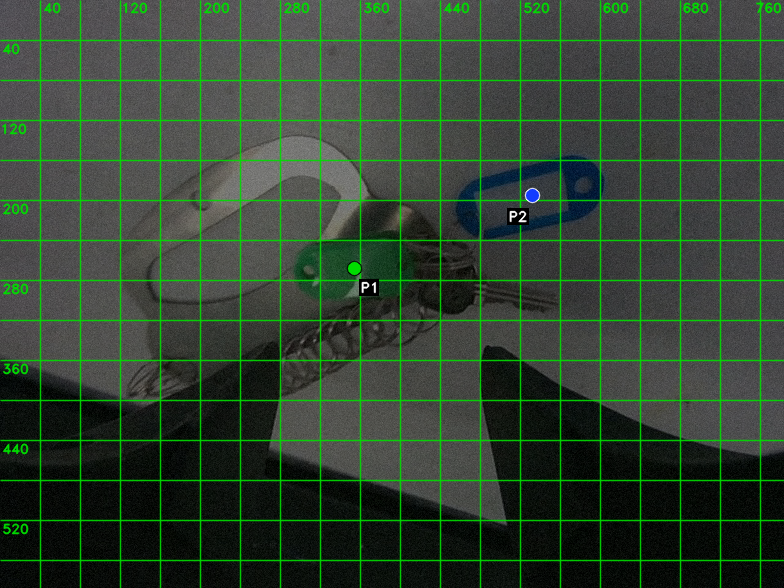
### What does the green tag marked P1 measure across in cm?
2.4 centimetres

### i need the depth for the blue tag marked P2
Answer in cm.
16.3 centimetres

